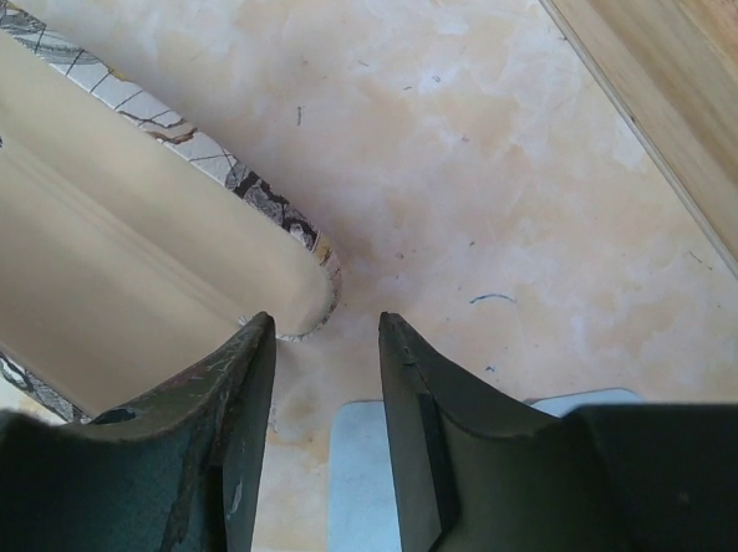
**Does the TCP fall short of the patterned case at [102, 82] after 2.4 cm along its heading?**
Yes

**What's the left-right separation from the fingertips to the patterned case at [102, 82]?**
6.3 cm to the left

